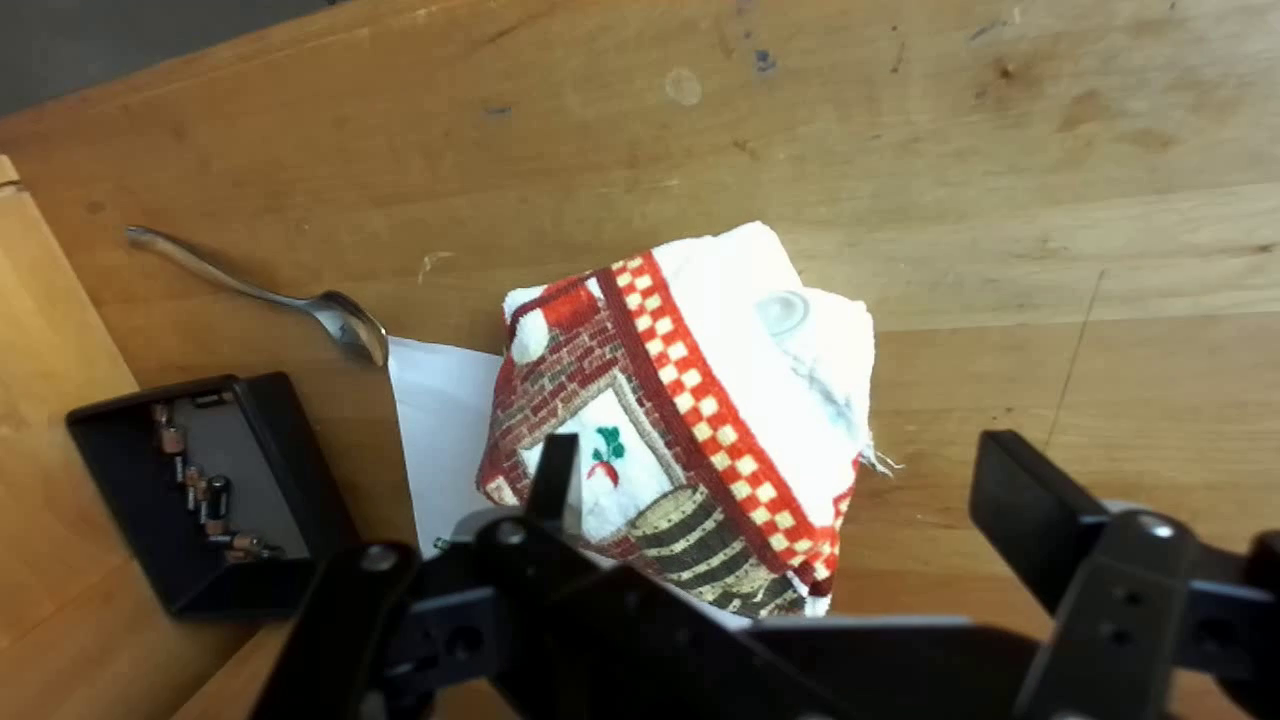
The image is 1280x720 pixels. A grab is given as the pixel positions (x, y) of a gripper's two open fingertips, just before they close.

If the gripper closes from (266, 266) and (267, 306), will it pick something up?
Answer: Yes

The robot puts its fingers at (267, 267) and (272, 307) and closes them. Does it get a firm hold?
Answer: Yes

